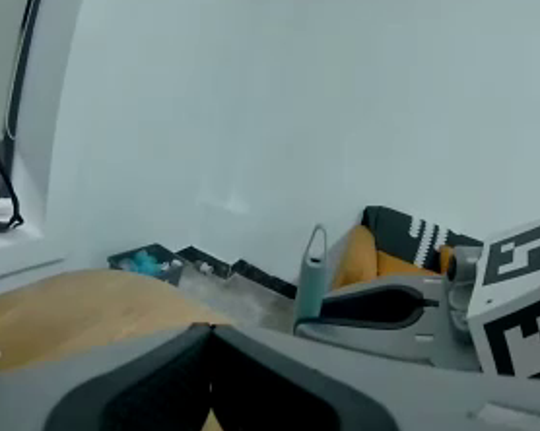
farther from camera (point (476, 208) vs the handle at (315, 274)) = point (476, 208)
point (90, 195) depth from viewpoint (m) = 0.818
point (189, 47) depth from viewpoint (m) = 0.999
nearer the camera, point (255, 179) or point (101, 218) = point (101, 218)
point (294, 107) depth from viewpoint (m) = 1.462
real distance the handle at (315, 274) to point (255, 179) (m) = 1.401
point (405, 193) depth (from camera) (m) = 1.404
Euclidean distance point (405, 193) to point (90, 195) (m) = 1.351
